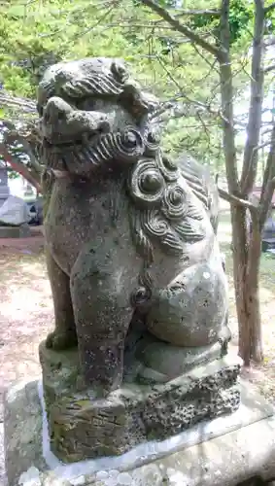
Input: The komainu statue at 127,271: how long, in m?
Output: Roughly 0.816 m.
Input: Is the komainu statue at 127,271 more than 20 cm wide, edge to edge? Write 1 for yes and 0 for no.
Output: 1
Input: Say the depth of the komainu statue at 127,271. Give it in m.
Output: Roughly 1.484 m.
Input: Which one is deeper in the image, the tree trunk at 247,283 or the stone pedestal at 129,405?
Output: The tree trunk.
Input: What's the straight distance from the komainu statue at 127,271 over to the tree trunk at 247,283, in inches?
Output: Roughly 60.7 in.
